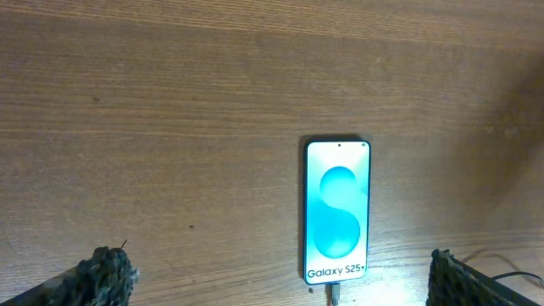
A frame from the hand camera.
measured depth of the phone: 13.3 inches
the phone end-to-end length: 6.1 inches
